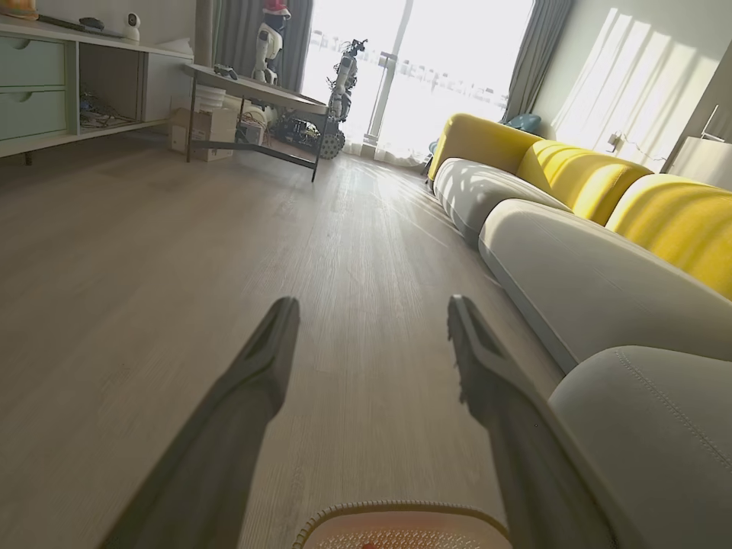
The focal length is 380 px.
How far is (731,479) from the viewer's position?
0.399 meters

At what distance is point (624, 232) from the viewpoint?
64.58 inches

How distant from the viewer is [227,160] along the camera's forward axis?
2.248 meters

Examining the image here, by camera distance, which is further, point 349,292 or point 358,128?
point 358,128

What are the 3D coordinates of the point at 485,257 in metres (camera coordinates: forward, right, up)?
(1.719, 0.554, 0.080)

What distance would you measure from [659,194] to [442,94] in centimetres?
263.7

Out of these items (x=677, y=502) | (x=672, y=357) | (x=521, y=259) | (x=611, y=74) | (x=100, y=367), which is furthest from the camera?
(x=611, y=74)

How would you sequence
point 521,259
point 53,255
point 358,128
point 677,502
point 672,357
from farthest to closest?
point 358,128 > point 521,259 > point 53,255 > point 672,357 > point 677,502

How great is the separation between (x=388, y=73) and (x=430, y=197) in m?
1.623

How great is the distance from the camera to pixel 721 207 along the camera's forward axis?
1.248m

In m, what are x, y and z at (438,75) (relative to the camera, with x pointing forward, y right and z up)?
(3.585, 0.705, 1.960)

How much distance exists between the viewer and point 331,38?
3408mm

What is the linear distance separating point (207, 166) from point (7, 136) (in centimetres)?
95.7

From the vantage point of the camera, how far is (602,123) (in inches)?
96.83

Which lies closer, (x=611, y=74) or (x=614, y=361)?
(x=614, y=361)

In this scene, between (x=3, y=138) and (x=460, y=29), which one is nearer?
(x=3, y=138)

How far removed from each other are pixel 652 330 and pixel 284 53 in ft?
11.654

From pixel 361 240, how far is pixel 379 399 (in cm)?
94.2

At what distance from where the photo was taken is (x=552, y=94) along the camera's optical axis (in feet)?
10.664

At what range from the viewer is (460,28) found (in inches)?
134.12

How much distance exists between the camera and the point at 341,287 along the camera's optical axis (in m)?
1.244

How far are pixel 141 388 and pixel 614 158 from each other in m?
2.305

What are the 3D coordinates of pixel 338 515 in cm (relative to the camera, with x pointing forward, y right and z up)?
(44.4, -3.3, -28.3)
